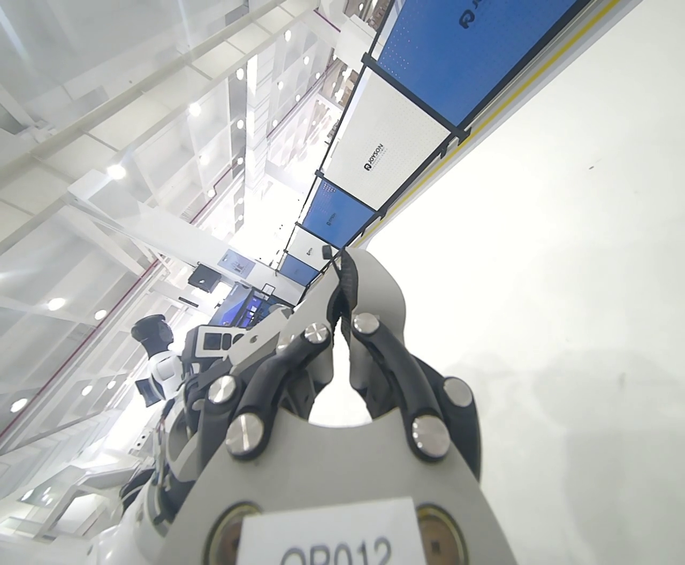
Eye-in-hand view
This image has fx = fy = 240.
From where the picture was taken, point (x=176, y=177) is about 391cm away.
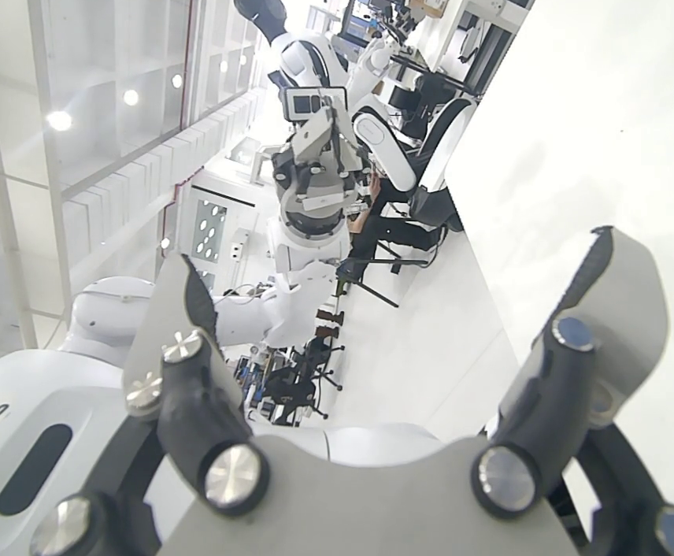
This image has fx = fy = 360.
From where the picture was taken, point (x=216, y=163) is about 494cm away.
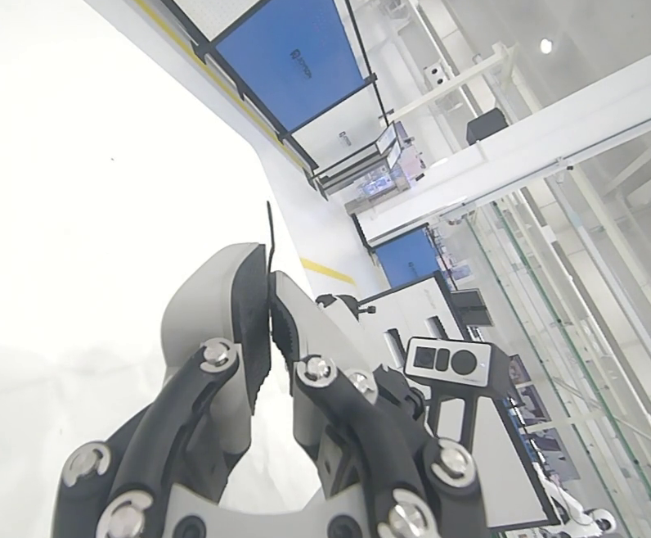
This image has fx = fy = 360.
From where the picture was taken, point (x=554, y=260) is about 482cm away.
